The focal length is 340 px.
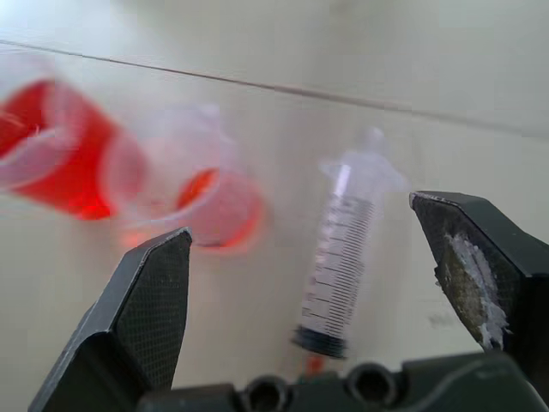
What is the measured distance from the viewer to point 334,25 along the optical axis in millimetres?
302

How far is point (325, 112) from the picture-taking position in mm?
268

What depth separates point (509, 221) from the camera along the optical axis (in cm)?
6.8

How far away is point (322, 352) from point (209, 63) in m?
0.255

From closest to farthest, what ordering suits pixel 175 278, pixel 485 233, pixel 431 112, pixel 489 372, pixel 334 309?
pixel 489 372, pixel 485 233, pixel 175 278, pixel 334 309, pixel 431 112

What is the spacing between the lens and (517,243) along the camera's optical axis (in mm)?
62

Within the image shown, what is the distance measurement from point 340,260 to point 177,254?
130 millimetres

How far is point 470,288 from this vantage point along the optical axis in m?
0.071

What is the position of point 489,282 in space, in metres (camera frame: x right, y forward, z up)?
(0.042, 0.065, -0.015)

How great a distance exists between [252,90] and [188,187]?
10.3cm

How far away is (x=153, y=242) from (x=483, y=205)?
7.7 centimetres

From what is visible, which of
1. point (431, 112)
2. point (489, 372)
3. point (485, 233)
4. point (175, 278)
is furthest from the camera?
point (431, 112)

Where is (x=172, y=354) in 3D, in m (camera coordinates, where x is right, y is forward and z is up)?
(-0.022, 0.076, -0.034)

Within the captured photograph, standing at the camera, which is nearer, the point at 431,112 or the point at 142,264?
the point at 142,264

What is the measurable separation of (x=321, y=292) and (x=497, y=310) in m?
0.135

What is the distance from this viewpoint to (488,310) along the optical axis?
66 millimetres

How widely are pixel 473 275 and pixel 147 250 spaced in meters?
0.071

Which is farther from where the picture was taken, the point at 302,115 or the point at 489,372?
the point at 302,115

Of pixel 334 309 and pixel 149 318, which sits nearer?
pixel 149 318

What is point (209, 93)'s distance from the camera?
29.3cm

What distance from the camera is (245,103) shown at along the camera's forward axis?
28.3 centimetres

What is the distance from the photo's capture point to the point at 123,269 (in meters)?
0.073

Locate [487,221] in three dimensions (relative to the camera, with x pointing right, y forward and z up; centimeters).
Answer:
(4.4, 6.9, -0.3)
